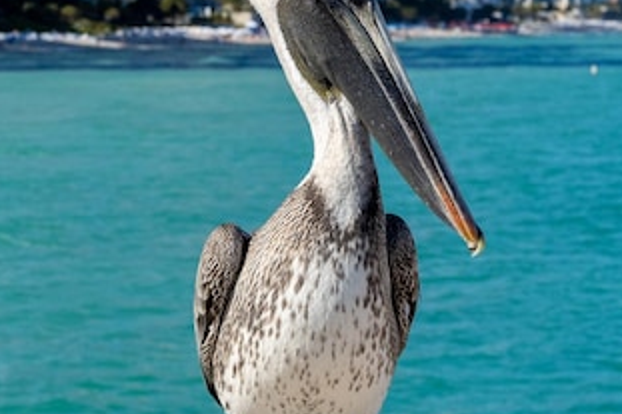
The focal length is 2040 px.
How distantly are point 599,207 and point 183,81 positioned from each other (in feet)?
142

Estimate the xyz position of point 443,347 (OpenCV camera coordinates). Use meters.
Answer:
(1.17, 1.24, 18.06)

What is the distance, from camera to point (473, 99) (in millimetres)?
64843

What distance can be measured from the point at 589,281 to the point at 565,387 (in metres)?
6.53

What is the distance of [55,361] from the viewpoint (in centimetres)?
1781

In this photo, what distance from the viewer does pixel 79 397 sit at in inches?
638

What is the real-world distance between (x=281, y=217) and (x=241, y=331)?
0.62ft

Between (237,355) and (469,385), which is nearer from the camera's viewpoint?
(237,355)

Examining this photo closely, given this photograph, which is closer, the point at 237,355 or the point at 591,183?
the point at 237,355

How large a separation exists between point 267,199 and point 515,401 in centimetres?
1703

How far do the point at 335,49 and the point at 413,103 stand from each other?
0.15 meters

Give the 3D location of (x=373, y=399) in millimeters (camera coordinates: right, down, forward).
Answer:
(94, 290, 3089)

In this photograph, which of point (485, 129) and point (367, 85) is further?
point (485, 129)

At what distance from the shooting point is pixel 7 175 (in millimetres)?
36625

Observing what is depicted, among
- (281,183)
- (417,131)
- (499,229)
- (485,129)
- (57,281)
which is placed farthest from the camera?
(485,129)

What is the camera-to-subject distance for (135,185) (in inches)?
1352

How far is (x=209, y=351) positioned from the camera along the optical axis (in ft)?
11.1

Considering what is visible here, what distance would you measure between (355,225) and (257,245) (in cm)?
21

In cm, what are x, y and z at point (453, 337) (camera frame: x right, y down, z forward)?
(129, 119, 1861)

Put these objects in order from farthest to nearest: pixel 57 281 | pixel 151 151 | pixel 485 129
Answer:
pixel 485 129 → pixel 151 151 → pixel 57 281

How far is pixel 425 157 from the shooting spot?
112 inches

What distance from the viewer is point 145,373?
17.0 metres

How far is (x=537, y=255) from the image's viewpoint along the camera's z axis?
25.5m
